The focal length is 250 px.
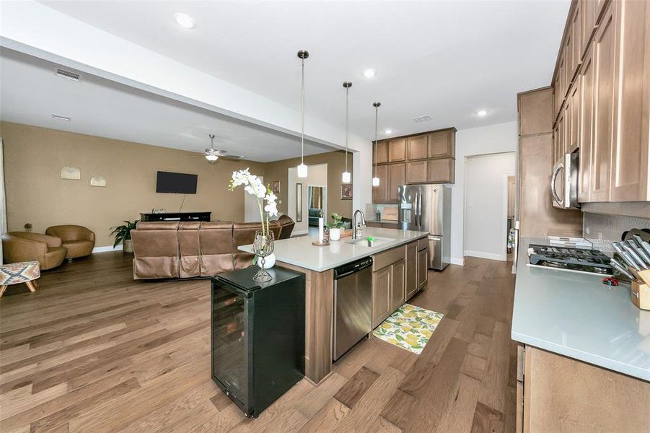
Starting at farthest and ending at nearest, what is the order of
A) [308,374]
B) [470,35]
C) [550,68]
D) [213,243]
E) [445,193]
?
1. [445,193]
2. [213,243]
3. [550,68]
4. [470,35]
5. [308,374]

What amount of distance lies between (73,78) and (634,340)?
4907mm

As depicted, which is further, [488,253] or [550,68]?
[488,253]

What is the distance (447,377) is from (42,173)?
8.21 metres

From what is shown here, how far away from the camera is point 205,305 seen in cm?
317

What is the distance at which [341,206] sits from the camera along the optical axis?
7.07 metres

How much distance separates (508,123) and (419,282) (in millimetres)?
3607

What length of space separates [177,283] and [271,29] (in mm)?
3764

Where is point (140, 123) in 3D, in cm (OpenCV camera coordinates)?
(-372, -187, 502)

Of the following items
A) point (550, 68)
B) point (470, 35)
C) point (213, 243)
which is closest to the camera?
point (470, 35)

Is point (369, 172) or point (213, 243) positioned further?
point (369, 172)

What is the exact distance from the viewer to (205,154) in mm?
5684

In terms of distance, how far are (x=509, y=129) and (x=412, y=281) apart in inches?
145

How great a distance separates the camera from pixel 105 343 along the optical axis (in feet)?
7.64

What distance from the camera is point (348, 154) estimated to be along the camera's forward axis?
6.68 m

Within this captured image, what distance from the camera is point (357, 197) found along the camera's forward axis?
5816mm

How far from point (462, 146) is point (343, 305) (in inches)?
185

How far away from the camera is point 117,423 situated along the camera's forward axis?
1506 millimetres

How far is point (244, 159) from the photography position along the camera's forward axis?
29.0ft

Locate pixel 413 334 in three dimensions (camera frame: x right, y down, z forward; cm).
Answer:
(90, 120, 253)

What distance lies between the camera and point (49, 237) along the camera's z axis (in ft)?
15.5

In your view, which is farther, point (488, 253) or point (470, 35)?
point (488, 253)

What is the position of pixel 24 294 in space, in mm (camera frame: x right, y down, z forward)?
(-4096, 1066, 3396)
